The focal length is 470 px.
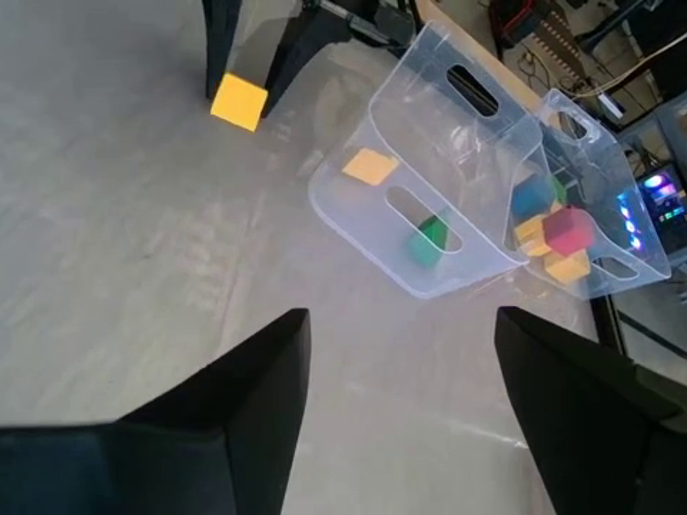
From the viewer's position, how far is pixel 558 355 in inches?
3.05

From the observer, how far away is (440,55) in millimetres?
429

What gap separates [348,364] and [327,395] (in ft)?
0.085

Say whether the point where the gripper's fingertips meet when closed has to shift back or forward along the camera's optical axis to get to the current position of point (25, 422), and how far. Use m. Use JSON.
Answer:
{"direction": "forward", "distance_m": 0.071}

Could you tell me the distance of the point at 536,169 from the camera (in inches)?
19.34

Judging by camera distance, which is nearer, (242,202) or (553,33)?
(242,202)

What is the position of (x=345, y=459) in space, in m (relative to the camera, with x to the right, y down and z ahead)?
(0.001, 0.109, 0.249)

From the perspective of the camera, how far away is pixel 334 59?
1.390ft

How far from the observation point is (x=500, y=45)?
10.791ft

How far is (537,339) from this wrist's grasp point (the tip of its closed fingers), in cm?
3.3

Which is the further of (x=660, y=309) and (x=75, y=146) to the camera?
(x=660, y=309)

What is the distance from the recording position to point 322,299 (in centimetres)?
29.1

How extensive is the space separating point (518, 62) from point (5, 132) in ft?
12.091

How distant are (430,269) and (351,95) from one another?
0.182m

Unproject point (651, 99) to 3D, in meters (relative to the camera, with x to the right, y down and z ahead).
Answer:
(2.357, -1.207, 3.457)

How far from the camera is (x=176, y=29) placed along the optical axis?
32.5 cm

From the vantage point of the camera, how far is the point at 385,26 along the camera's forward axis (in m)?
0.303

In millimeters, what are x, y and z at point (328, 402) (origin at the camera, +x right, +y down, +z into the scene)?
(-8, 81, 260)

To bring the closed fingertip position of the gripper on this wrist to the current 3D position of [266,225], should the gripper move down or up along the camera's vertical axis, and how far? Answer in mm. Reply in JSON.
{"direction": "up", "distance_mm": 39}

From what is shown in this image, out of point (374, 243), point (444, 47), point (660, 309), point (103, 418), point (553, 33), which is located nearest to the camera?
point (103, 418)

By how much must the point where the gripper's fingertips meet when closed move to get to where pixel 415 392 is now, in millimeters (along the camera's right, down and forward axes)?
(34, 69, 191)

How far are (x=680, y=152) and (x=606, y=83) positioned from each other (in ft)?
2.935

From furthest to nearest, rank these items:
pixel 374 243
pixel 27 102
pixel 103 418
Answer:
pixel 374 243 → pixel 27 102 → pixel 103 418

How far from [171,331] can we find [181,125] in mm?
133

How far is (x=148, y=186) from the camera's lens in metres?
0.257

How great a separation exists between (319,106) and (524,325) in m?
0.324
